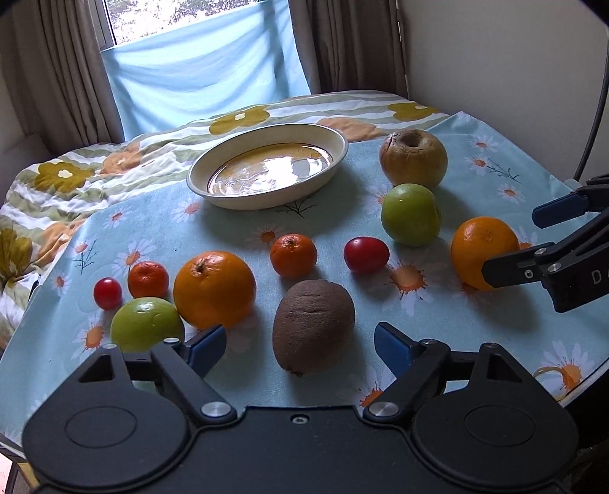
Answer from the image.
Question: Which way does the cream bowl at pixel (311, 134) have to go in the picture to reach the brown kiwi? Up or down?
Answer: down

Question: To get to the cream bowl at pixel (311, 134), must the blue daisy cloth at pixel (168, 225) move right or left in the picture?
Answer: right

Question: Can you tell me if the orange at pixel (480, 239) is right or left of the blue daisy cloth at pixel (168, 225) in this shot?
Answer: right

